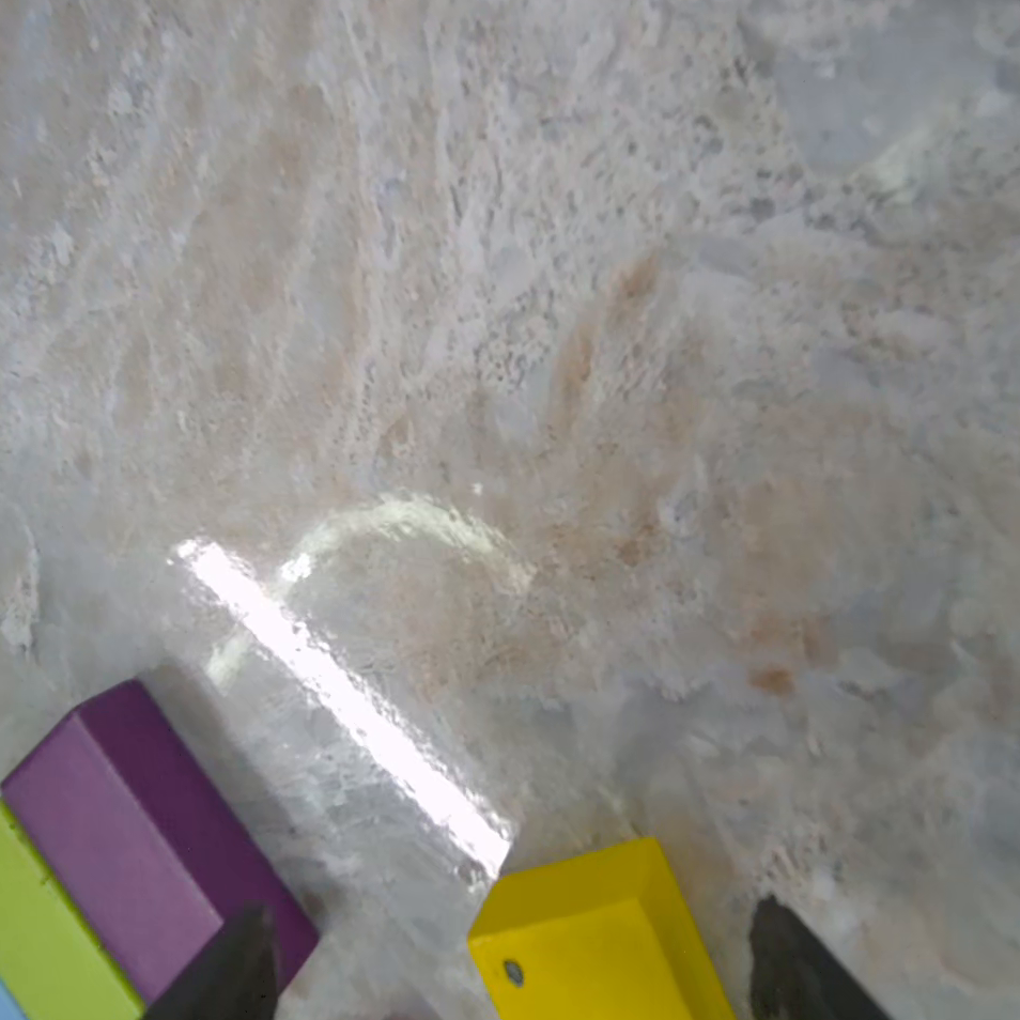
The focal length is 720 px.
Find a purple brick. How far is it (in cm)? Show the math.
Pixel: (152, 854)
Opposite edges: (85, 914), (230, 810)
Apparent size = √((230 − 85)² + (914 − 810)²) = 178 px
True size ≈ 3.2 cm
Distance from the camera = focal length × true size ÷ apparent size = 720 × 3.2 ÷ 178 = 12.9 cm
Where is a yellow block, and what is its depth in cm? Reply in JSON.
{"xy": [586, 943], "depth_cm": 10.4}
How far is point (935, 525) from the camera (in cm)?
9.4
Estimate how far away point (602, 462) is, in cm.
10.6
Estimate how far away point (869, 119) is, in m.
0.088
